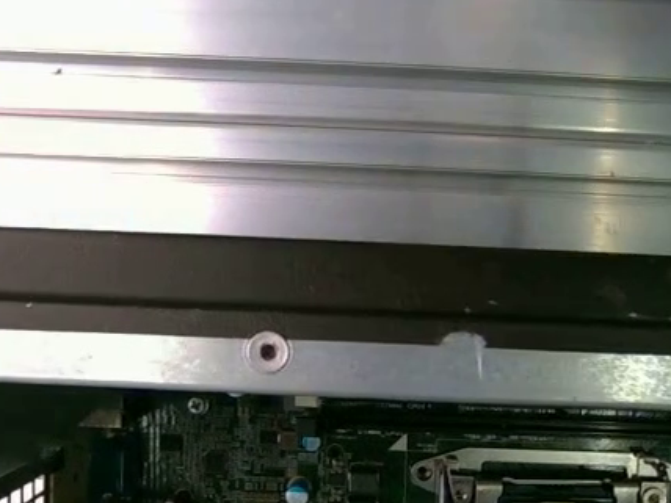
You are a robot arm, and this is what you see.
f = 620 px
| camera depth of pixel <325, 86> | 10.0 in |
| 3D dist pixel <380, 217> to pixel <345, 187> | 0.7 in |
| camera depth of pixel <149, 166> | 10.1 in |
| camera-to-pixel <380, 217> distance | 10.0 in |
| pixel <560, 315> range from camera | 2.8 in |
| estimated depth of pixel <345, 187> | 10.0 in |
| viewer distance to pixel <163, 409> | 8.8 in |
